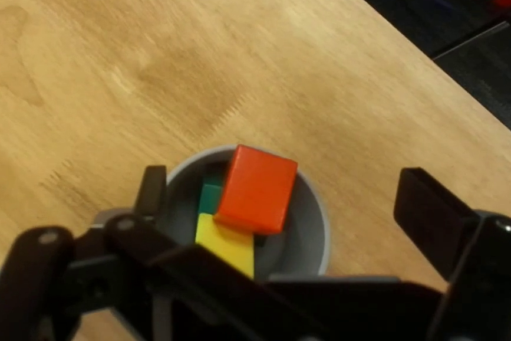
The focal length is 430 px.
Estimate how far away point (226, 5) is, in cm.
27.2
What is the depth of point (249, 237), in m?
0.207
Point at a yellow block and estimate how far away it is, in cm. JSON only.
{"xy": [227, 242], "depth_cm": 20.2}
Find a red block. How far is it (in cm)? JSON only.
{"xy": [259, 190], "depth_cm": 19.8}
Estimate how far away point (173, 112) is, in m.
0.263
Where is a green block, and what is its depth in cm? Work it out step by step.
Position in the image: (210, 198)
Opposite edges: (206, 214), (214, 174)
Size in pixels = √((214 − 206)² + (214 − 174)²) = 41 px
Physical size ≈ 2.1 cm
Depth = focal length × physical size / size in pixels = 430 × 2.1 / 41 = 22.0 cm
